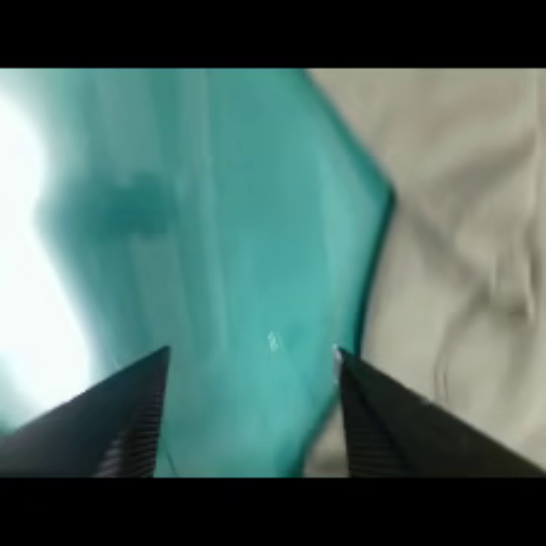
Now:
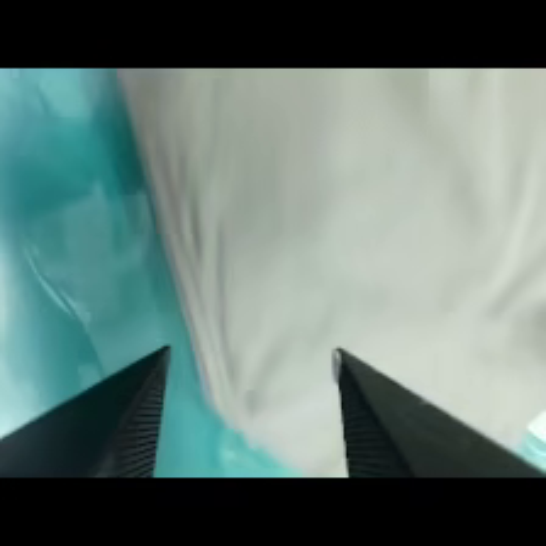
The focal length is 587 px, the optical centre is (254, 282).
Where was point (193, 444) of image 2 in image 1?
out of view
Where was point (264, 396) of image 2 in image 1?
out of view
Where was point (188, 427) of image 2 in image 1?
out of view
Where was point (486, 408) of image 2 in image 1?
out of view
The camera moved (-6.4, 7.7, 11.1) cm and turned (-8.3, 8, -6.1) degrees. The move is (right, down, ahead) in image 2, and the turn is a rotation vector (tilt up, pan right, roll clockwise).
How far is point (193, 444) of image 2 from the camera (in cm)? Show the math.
Match in image 1: out of view, so can't triangulate
Depth by eye ≈ 31.1 cm
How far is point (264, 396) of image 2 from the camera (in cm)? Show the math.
Match in image 1: out of view, so can't triangulate
Depth by eye ≈ 31.7 cm
